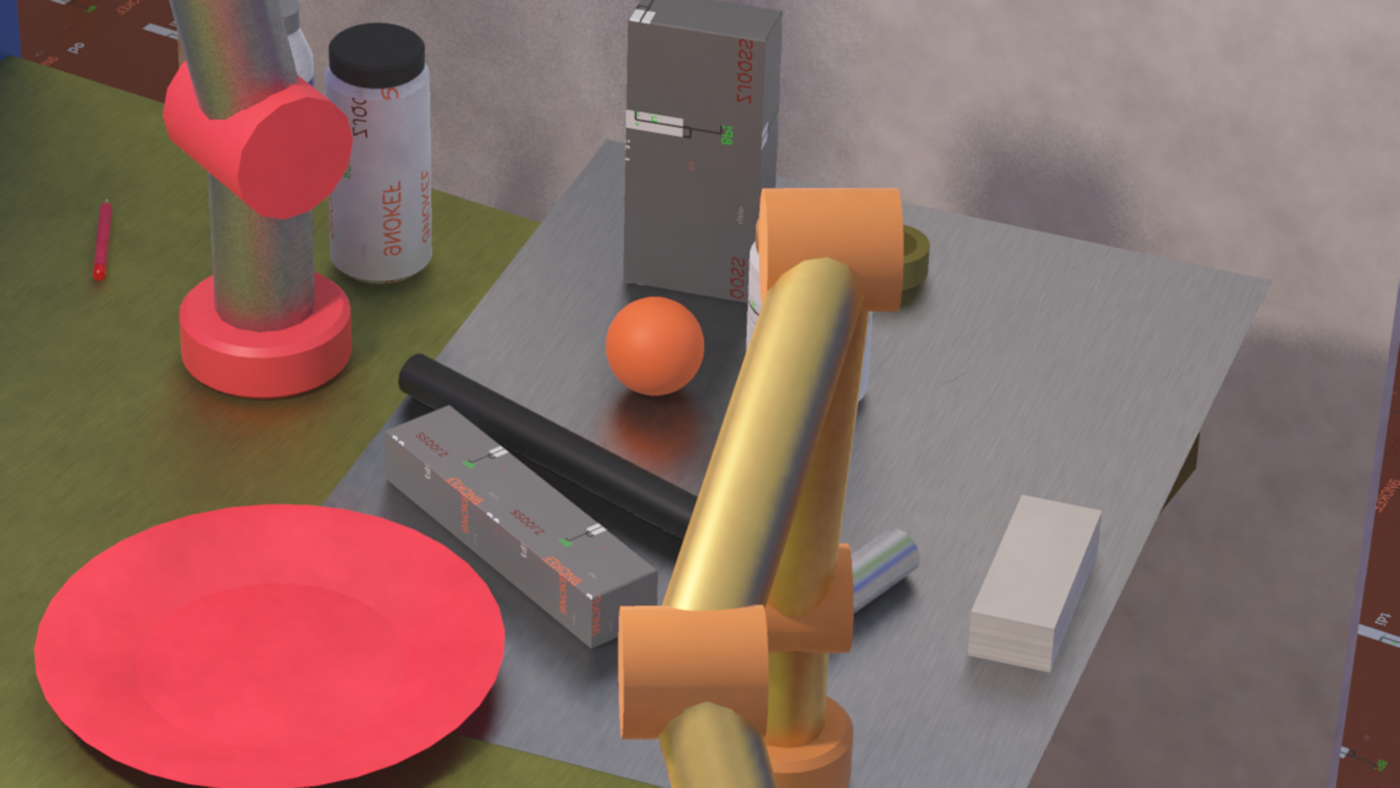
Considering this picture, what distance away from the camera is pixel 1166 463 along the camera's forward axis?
234.7 centimetres

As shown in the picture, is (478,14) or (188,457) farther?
(478,14)

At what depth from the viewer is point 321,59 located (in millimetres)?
3005

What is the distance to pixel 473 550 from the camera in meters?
2.258

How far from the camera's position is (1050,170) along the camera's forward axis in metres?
2.733

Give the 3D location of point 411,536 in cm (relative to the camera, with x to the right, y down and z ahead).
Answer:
(-15.6, 7.7, 223.8)

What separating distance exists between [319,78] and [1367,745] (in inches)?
37.73

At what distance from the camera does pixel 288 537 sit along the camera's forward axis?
7.361 feet

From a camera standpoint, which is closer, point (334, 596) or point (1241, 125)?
point (334, 596)

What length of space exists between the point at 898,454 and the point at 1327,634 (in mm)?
573

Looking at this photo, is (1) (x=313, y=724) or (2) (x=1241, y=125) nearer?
(1) (x=313, y=724)

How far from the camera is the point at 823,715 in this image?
2077 mm

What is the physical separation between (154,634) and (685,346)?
36.4 cm

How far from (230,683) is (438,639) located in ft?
0.367

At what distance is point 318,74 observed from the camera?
9.886 feet

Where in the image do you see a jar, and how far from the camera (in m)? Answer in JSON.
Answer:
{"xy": [381, 153], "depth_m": 2.425}

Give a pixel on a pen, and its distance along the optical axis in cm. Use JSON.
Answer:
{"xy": [102, 241], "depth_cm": 250.0}

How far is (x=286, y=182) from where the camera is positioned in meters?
2.307

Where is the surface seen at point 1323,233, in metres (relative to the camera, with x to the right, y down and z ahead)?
(0.400, -0.103, 2.652)
